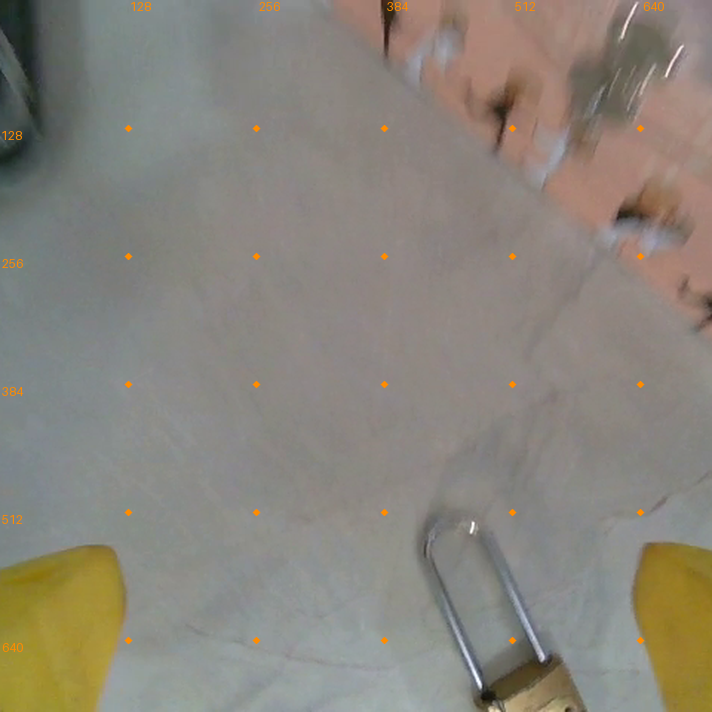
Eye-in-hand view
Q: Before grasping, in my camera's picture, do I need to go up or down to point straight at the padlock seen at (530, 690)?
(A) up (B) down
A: B
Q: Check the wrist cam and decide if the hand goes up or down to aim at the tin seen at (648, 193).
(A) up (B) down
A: A
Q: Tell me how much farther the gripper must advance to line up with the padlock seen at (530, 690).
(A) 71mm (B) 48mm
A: B
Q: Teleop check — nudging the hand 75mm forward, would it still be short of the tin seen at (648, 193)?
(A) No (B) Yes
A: B
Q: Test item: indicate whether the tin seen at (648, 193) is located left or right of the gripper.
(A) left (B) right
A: B
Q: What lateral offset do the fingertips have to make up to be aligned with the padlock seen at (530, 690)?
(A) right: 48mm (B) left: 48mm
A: A
